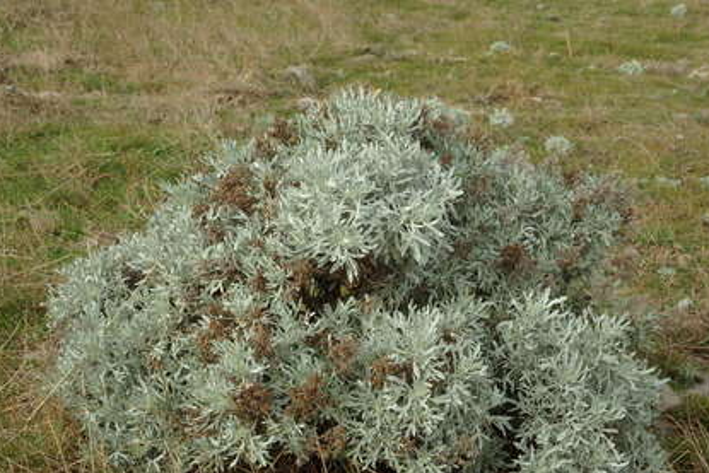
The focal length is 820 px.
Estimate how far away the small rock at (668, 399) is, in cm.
517.2
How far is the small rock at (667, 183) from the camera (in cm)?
987.5
